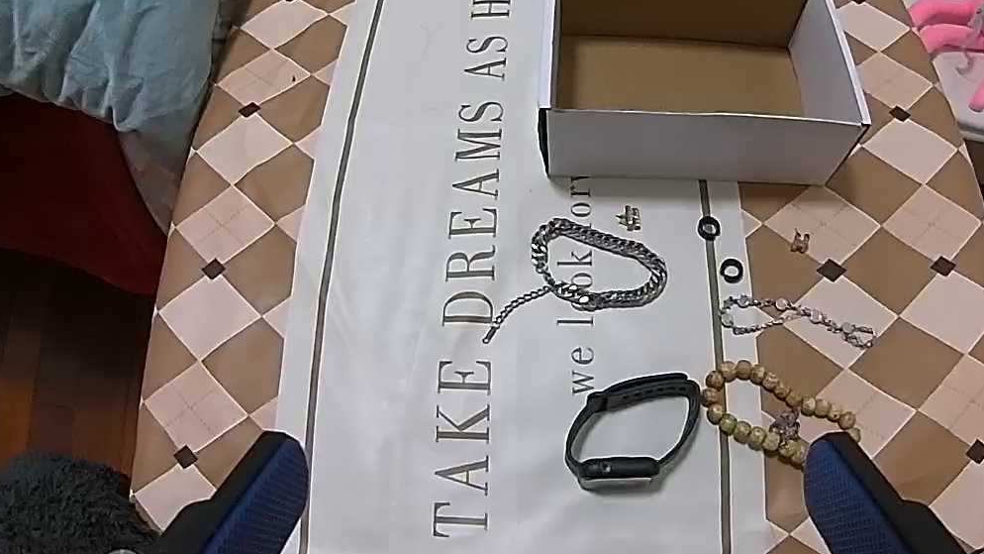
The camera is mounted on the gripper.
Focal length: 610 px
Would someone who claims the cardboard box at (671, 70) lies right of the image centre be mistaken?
no
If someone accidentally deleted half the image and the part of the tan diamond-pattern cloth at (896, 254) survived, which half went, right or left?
left
